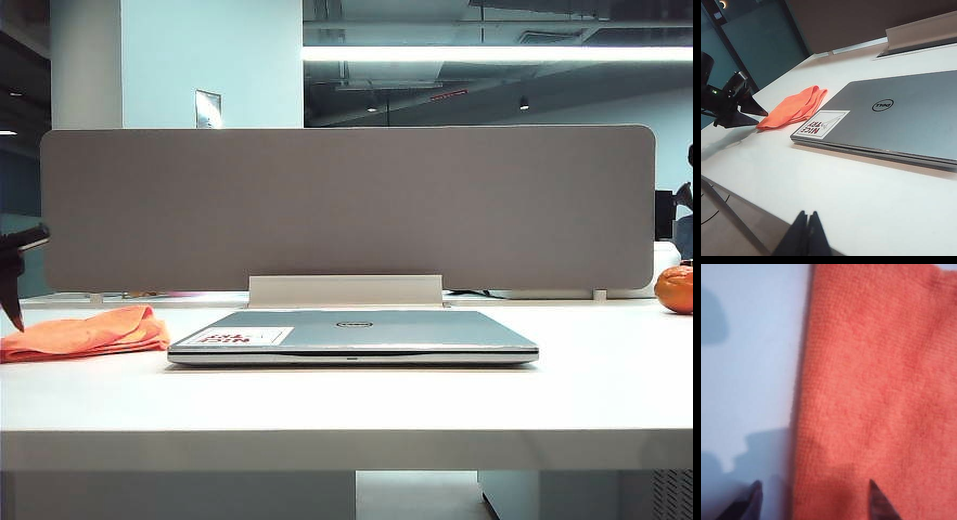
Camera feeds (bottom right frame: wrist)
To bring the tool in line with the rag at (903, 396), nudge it right.
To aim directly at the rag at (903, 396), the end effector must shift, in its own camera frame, up.
